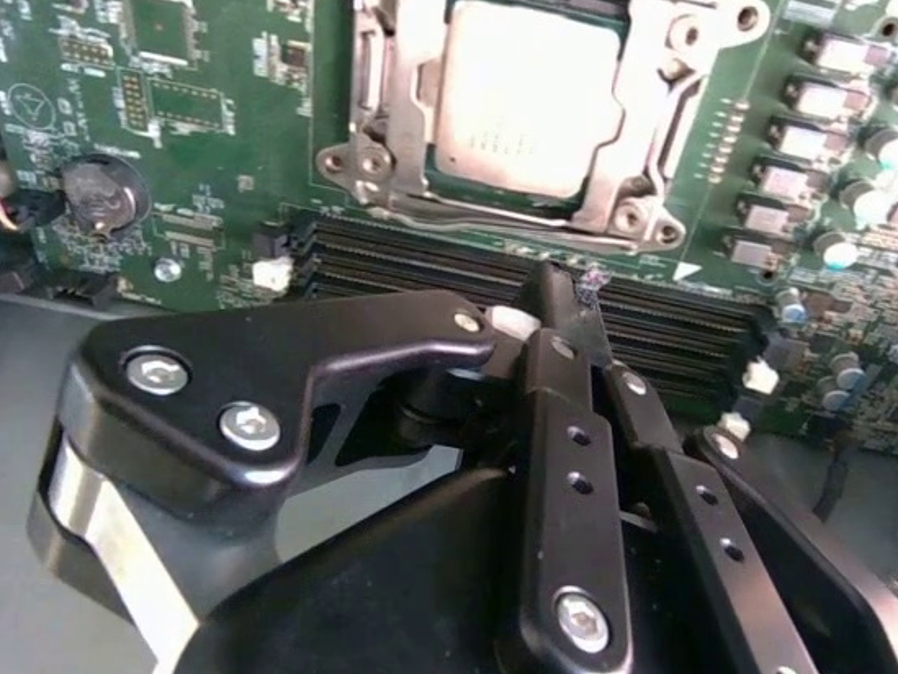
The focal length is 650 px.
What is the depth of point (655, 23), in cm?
14.4
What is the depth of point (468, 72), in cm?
15.2
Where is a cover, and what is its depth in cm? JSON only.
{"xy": [646, 113], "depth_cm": 15.5}
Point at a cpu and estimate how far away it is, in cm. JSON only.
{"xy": [524, 97], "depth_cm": 15.4}
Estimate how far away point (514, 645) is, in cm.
6.1
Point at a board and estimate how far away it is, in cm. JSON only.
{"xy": [197, 138], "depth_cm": 17.7}
